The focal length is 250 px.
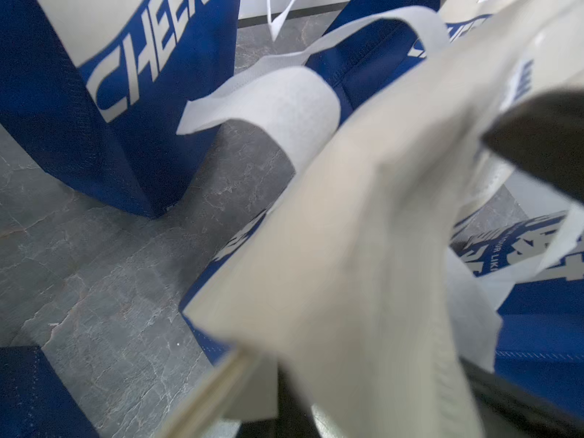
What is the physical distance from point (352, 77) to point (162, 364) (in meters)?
0.372

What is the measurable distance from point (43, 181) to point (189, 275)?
17.0cm

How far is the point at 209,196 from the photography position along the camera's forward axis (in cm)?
28.8

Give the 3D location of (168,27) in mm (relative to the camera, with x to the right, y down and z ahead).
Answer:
(-70, -101, 134)

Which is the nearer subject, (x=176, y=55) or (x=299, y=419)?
(x=299, y=419)

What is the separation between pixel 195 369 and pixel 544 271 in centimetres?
32.3

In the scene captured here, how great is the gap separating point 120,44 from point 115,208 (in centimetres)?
18.6

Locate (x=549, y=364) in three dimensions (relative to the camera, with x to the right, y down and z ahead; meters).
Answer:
(0.227, 0.121, 0.232)

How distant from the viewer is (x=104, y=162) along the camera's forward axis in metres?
0.160

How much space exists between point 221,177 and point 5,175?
0.684 ft

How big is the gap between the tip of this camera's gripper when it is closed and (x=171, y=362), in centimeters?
18.5

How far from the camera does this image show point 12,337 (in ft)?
0.614

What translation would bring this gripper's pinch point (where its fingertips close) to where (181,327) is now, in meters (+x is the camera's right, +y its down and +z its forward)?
(-0.104, 0.050, 0.141)

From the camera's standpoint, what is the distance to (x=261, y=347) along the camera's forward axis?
6.2 cm

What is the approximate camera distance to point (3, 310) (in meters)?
0.190

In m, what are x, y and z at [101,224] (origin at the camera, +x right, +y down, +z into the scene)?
(-0.196, 0.005, 0.237)

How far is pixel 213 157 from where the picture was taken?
306mm

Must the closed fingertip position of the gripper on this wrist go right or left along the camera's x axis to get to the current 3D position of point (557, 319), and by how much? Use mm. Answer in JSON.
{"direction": "right", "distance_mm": 212}

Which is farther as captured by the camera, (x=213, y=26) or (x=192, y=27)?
(x=213, y=26)

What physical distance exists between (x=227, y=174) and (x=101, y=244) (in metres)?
0.152

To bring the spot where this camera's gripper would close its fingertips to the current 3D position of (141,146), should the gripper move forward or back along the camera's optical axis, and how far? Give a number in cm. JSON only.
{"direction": "forward", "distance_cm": 6.3}

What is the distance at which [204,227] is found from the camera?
0.274 meters

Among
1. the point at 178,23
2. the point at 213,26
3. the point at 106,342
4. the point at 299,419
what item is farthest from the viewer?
the point at 106,342

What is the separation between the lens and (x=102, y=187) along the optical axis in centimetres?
20.0

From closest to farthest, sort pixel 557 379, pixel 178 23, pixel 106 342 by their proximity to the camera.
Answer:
pixel 178 23
pixel 106 342
pixel 557 379

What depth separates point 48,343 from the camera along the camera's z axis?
19.4 centimetres

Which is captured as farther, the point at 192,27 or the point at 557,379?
the point at 557,379
